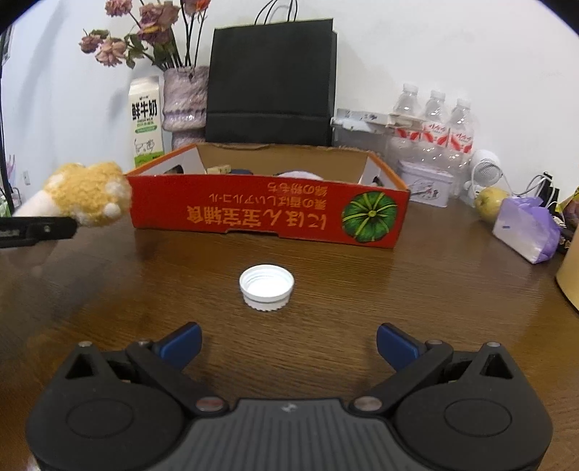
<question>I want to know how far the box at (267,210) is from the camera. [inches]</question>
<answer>Roughly 10.8 in</answer>
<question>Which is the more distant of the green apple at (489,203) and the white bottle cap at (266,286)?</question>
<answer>The green apple</answer>
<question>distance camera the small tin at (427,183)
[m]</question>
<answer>Roughly 0.422 m</answer>
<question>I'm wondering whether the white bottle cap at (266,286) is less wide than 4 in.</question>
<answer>Yep</answer>
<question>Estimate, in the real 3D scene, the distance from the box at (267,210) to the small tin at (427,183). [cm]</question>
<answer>Roughly 31.8 cm</answer>
